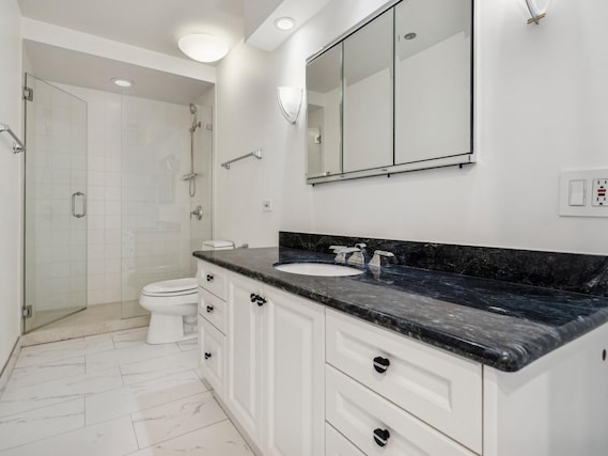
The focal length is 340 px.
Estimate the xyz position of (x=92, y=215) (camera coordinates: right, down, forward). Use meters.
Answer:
(-2.09, -0.13, 3.24)

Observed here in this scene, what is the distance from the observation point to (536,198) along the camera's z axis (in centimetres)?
101

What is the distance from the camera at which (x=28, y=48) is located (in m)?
2.39

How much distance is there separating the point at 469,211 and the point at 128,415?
5.74 feet

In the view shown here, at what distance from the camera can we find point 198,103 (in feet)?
11.4

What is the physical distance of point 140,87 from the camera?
3.12m

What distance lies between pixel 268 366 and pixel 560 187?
1.04 metres

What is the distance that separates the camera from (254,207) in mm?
2488

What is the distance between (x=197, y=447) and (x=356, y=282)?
102 centimetres

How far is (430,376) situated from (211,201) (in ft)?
9.22

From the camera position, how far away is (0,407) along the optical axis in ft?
5.30

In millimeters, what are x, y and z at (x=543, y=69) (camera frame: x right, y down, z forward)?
(681, -451, 985)

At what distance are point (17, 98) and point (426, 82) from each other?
8.51 ft

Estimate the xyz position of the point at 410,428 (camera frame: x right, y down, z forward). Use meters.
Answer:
(0.21, 0.40, 0.68)

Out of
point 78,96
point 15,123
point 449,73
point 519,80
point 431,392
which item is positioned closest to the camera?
point 431,392

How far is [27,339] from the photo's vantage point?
238 cm

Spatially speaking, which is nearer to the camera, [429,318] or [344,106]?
[429,318]

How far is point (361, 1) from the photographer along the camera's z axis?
157cm

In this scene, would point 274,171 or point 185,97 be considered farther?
point 185,97

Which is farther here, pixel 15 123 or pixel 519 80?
pixel 15 123

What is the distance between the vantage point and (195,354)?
7.62 feet

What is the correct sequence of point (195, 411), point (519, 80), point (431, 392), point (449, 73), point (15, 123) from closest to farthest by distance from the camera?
point (431, 392)
point (519, 80)
point (449, 73)
point (195, 411)
point (15, 123)

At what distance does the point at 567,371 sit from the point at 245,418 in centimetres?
109
